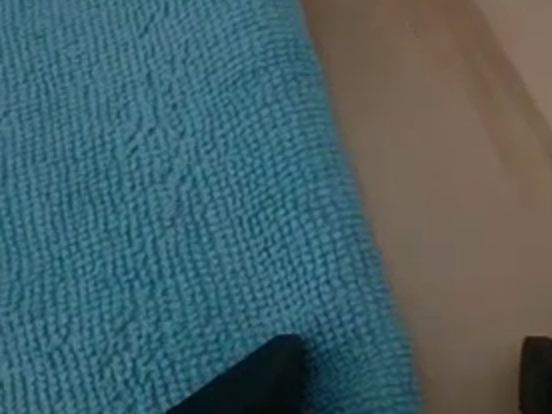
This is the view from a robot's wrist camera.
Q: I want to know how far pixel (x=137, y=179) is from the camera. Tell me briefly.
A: Looks like 12.4cm.
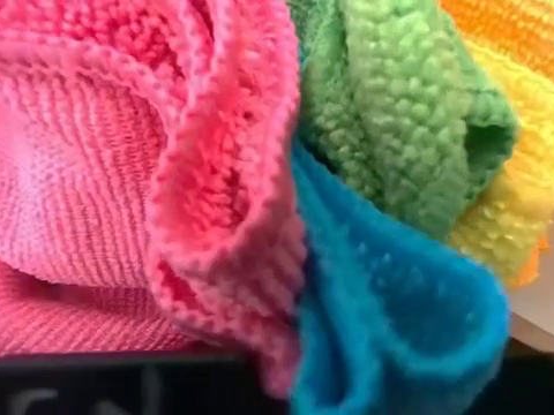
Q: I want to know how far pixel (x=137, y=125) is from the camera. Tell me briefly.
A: Looks like 7.4cm.
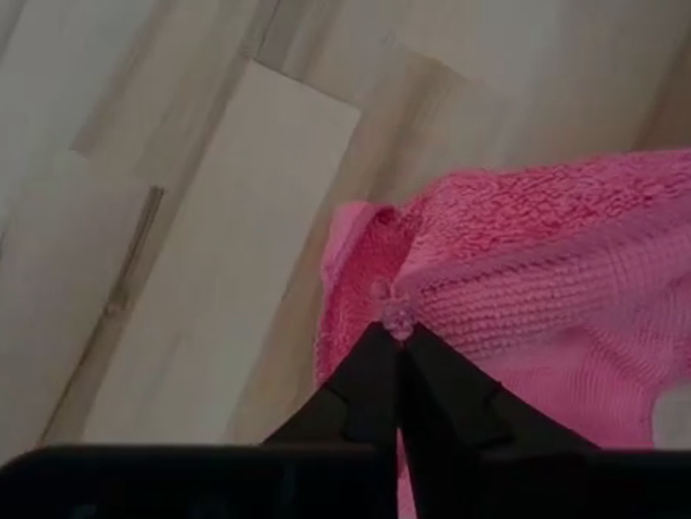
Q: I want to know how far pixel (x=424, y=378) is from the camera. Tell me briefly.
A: Looks like 7.9cm.
